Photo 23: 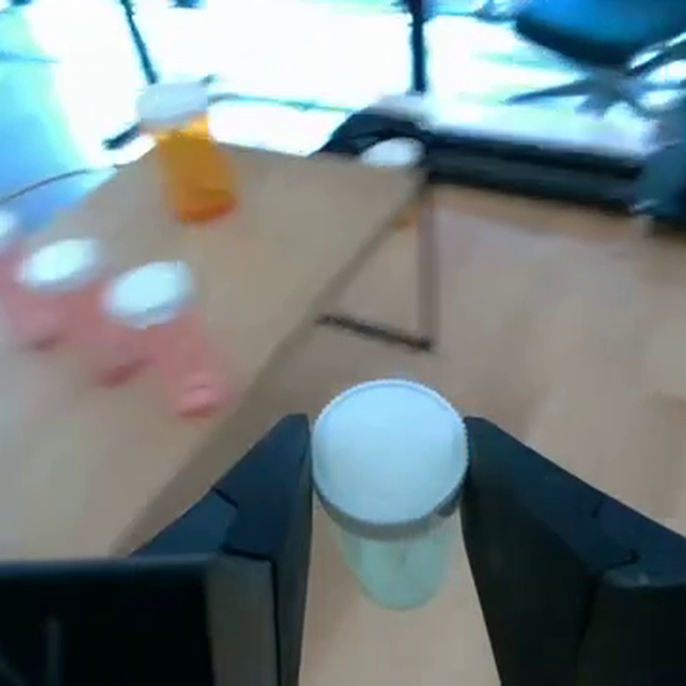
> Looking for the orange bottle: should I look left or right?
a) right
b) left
b
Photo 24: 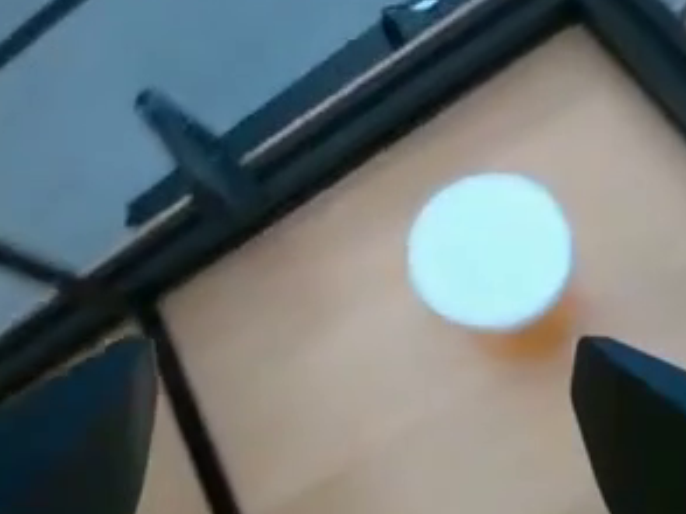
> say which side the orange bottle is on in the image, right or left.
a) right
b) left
a
